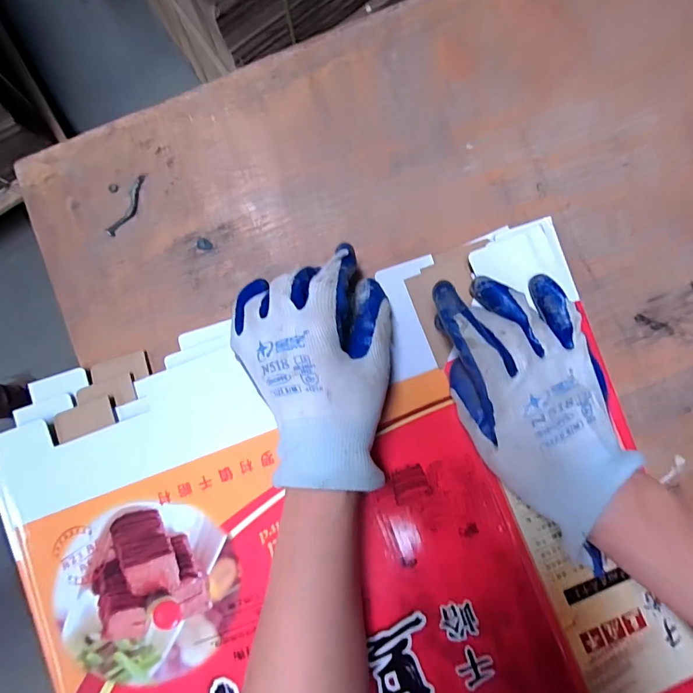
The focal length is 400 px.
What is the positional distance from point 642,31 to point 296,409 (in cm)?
42.3

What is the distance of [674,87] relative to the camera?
32.9cm

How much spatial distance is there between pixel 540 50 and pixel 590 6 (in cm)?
5.3

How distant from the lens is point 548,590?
27.0cm

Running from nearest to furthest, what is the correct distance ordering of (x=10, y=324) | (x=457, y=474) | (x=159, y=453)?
(x=457, y=474) → (x=159, y=453) → (x=10, y=324)

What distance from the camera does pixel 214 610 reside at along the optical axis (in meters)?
0.292

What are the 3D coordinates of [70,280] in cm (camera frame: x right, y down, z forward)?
(-23.6, -5.6, 33.9)

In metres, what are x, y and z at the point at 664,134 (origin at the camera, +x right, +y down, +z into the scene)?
(0.260, -0.173, 0.324)

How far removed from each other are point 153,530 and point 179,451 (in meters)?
0.060

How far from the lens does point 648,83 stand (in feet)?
1.081

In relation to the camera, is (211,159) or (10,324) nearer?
(211,159)

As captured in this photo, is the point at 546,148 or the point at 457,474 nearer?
the point at 457,474

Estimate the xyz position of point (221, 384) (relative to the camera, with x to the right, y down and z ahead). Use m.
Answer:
(-0.106, 0.032, 0.335)

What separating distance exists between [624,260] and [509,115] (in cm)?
15.3

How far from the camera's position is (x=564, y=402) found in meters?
0.247

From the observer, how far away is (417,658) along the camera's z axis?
28.0cm

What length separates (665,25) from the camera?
33.3 cm

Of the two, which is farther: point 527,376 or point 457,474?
point 457,474

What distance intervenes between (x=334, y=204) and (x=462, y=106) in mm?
134

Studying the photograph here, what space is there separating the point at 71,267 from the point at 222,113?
0.186 meters

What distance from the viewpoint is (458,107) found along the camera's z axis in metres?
0.333

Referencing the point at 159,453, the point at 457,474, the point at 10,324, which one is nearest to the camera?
the point at 457,474

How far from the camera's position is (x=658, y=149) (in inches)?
12.70
